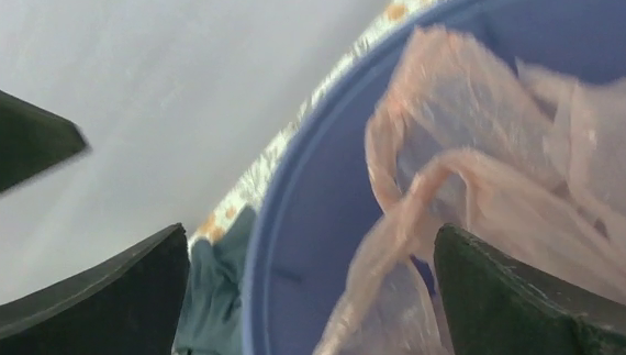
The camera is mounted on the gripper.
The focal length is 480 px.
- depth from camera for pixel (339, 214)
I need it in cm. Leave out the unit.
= 26
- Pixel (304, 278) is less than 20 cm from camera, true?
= no
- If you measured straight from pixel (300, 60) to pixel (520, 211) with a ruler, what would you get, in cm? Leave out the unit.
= 58
